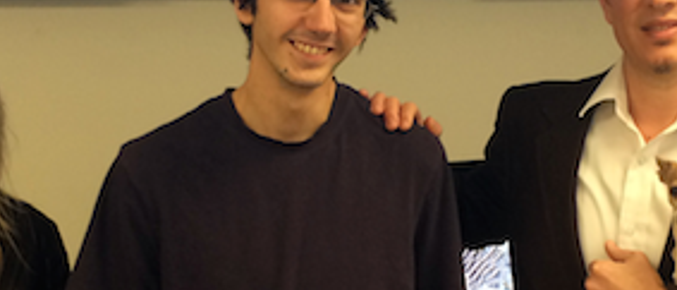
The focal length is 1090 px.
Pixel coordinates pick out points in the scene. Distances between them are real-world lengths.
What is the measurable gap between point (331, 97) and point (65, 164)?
5.36ft

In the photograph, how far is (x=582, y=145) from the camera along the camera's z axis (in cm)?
176

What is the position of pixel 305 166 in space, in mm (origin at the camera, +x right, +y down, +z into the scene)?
(-49, 32, 1630)

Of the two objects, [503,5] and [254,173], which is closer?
[254,173]

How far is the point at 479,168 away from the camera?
200cm

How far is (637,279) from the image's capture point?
160 centimetres

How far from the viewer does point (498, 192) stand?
192 centimetres

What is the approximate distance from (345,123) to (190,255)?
309 millimetres

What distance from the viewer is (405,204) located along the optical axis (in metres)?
1.67

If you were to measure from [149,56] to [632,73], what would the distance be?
1.72 metres

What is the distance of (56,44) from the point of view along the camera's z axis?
3053 mm

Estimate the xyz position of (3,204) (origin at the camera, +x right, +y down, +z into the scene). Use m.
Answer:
(-0.60, 0.11, 1.99)

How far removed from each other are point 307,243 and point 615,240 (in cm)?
49

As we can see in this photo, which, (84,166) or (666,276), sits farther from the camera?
(84,166)

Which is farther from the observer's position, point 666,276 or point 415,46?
point 415,46

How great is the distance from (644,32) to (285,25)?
55 cm

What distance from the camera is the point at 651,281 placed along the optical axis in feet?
5.26

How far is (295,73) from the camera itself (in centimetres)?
157

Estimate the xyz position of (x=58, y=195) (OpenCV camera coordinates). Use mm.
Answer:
(-793, 144, 3157)

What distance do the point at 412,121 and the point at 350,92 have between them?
0.11 meters

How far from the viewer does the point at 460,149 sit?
3512 mm
